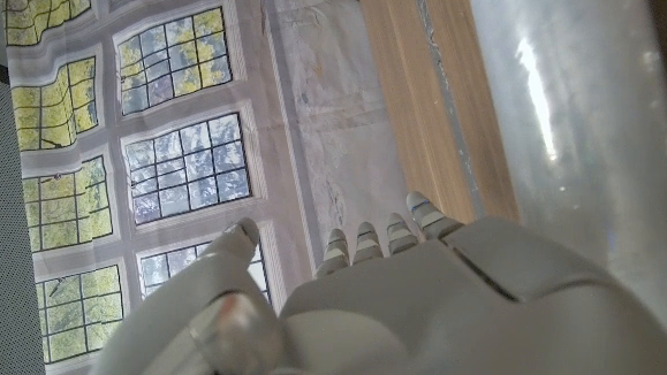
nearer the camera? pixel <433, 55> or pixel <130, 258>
Pixel <433, 55>.
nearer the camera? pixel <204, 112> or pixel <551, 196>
Pixel <551, 196>.
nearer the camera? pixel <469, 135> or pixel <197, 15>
Pixel <469, 135>.
